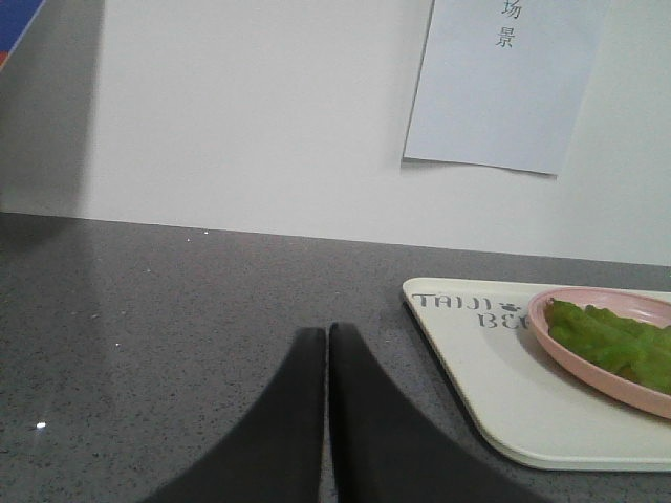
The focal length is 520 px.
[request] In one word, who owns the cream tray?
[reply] Unknown
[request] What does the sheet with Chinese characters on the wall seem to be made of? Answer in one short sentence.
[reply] It seems to be made of paper.
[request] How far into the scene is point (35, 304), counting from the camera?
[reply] Approximately 16.9 inches
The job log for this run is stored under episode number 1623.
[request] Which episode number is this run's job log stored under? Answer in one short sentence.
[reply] The job log is stored under episode number 1623.
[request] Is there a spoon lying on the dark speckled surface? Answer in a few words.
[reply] No, there isn't.
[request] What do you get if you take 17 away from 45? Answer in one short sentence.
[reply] Taking 17 away from 45 leaves 28.
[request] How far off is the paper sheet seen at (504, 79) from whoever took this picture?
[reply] Approximately 25.3 inches
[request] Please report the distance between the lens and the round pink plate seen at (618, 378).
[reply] Approximately 13.8 inches
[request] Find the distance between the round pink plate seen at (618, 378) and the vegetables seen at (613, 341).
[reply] Approximately 2.7 inches
